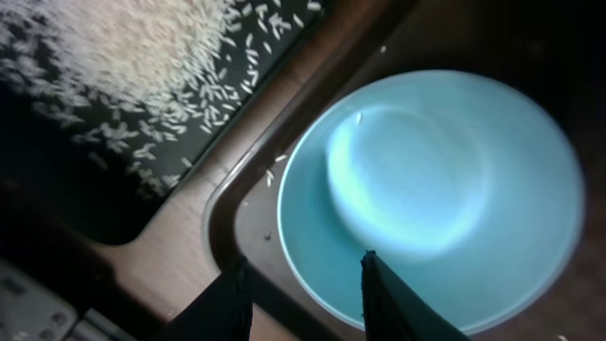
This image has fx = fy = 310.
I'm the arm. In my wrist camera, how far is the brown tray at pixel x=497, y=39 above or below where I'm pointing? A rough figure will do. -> Up 67mm
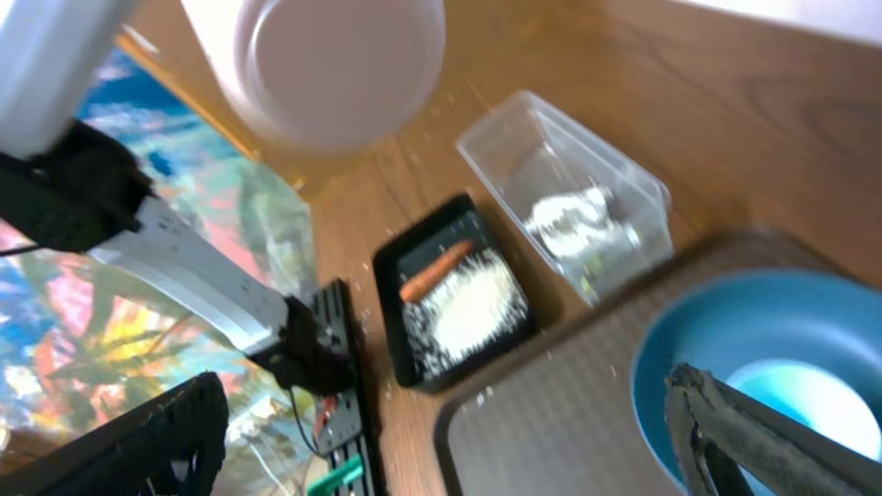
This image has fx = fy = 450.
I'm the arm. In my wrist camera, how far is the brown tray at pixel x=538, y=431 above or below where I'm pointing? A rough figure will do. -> Down 285mm
